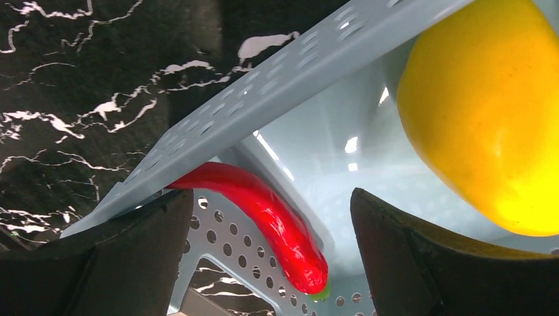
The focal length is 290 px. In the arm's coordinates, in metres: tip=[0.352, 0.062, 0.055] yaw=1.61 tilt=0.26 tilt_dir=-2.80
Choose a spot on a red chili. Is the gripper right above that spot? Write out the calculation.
Red chili: pixel (264, 210)
Going straight down, the gripper lands at: (275, 156)
Gap right in the picture ≈ -0.004 m
Gap up in the picture ≈ -0.017 m
Picture right, in the arm's axes = (cos(yaw), sin(yaw)) = (cos(1.61), sin(1.61)) = (-0.039, 0.999)
Picture up, in the arm's axes = (-sin(yaw), cos(yaw)) = (-0.999, -0.039)
Move = gap right × picture right + gap up × picture up = -0.004 × (-0.039, 0.999) + (-0.017) × (-0.999, -0.039) = (0.017, -0.003) m
Target = tip + move = (0.352, 0.062) + (0.017, -0.003) = (0.369, 0.059) m
Length of the move = √(0.017² + (-0.003)²) = 0.017 m
Lined up (within 0.02 m)? 0.017 < 0.02, so yes
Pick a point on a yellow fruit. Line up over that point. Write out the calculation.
Yellow fruit: pixel (487, 112)
Going straight down, the gripper lands at: (275, 156)
Gap right in the picture ≈ 0.077 m
Gap up in the picture ≈ 0.059 m
Picture right, in the arm's axes = (cos(yaw), sin(yaw)) = (cos(1.61), sin(1.61)) = (-0.039, 0.999)
Picture up, in the arm's axes = (-sin(yaw), cos(yaw)) = (-0.999, -0.039)
Move = gap right × picture right + gap up × picture up = 0.077 × (-0.039, 0.999) + 0.059 × (-0.999, -0.039) = (-0.062, 0.075) m
Target = tip + move = (0.352, 0.062) + (-0.062, 0.075) = (0.290, 0.137) m
Length of the move = √((-0.062)² + 0.075²) = 0.097 m
Lined up to begin with (within 0.02 m)? 0.097 ≥ 0.02, so no
